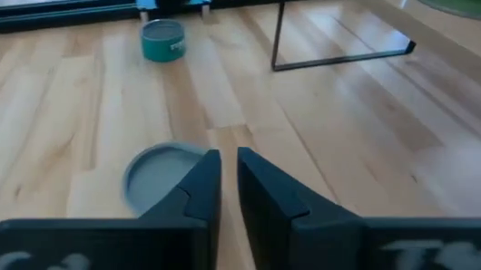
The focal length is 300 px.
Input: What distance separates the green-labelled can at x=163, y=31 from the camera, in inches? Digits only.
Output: 16.2
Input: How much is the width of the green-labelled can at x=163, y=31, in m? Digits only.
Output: 0.058
